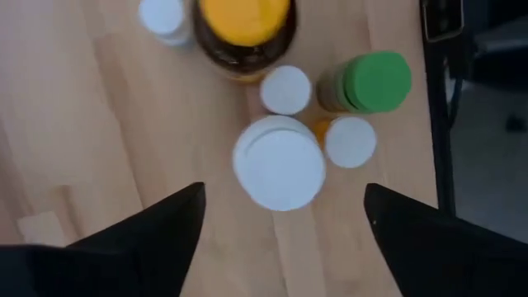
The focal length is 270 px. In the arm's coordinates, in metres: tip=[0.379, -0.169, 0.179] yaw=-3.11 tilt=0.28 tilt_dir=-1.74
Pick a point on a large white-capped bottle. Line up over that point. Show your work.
Large white-capped bottle: pixel (280, 162)
Where the gripper would land: (277, 176)
Error right in the image ≈ 0.001 m
Error up in the image ≈ 0.009 m
Image right, in the arm's axes = (cos(yaw), sin(yaw)) = (cos(-3.11), sin(-3.11)) = (-1.000, -0.032)
Image up, in the arm's axes = (-sin(yaw), cos(yaw)) = (0.032, -1.000)
Move = error right × image right + error up × image up = 0.001 × (-1.000, -0.032) + 0.009 × (0.032, -1.000) = (-0.001, -0.009) m
Target = tip + move = (0.379, -0.169) + (-0.001, -0.009) = (0.378, -0.178) m
Length of the move = √((-0.001)² + (-0.009)²) = 0.009 m
Lined up before moving (within 0.02 m)? 0.009 < 0.02, so yes
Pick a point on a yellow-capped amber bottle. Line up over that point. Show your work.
Yellow-capped amber bottle: pixel (243, 29)
Where the gripper would land: (277, 176)
Error right in the image ≈ -0.019 m
Error up in the image ≈ 0.085 m
Image right, in the arm's axes = (cos(yaw), sin(yaw)) = (cos(-3.11), sin(-3.11)) = (-1.000, -0.032)
Image up, in the arm's axes = (-sin(yaw), cos(yaw)) = (0.032, -1.000)
Move = error right × image right + error up × image up = -0.019 × (-1.000, -0.032) + 0.085 × (0.032, -1.000) = (0.022, -0.084) m
Target = tip + move = (0.379, -0.169) + (0.022, -0.084) = (0.401, -0.253) m
Length of the move = √(0.022² + (-0.084)²) = 0.087 m
Lined up before moving (within 0.02 m)? 0.087 ≥ 0.02, so no
